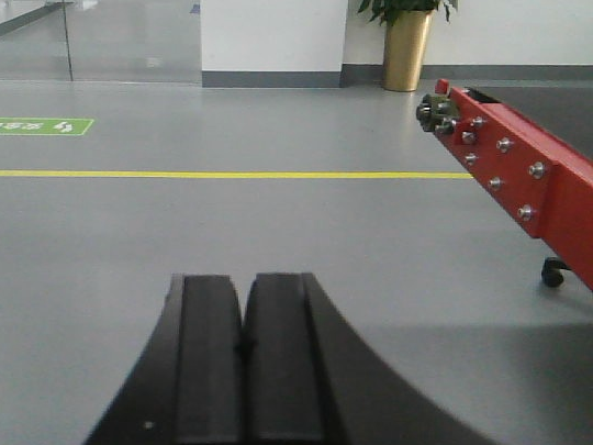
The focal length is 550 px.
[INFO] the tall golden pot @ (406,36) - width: 0.238 meters.
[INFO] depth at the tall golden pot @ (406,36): 3.463 meters.
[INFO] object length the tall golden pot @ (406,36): 0.504 meters.
